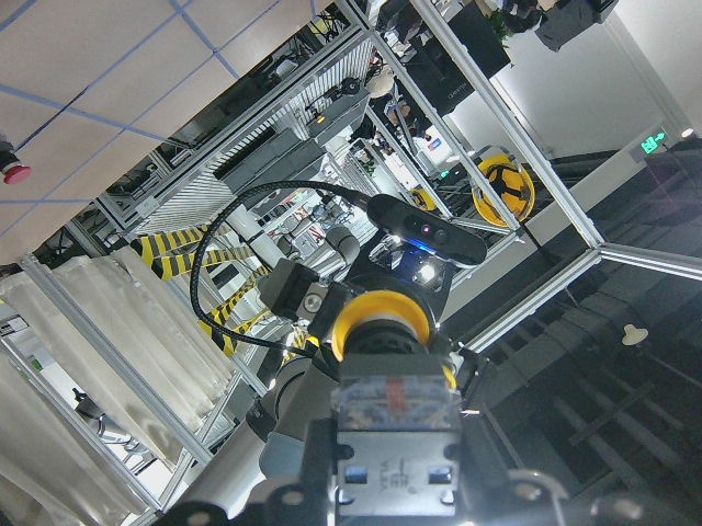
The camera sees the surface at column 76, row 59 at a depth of 71.2cm.
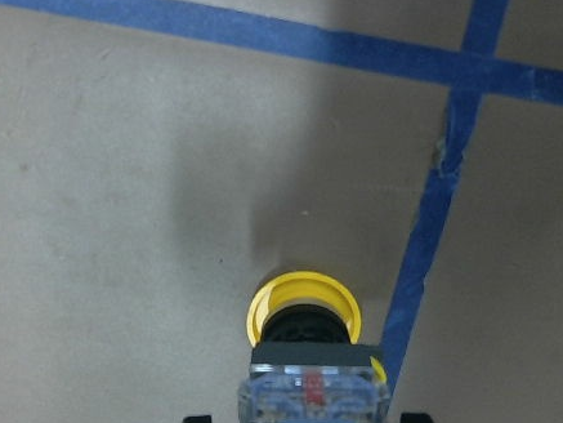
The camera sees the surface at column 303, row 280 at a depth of 19.9cm.
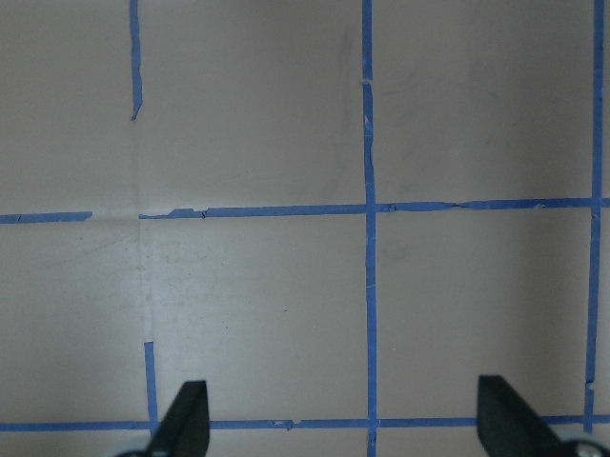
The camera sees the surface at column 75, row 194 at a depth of 48.1cm.
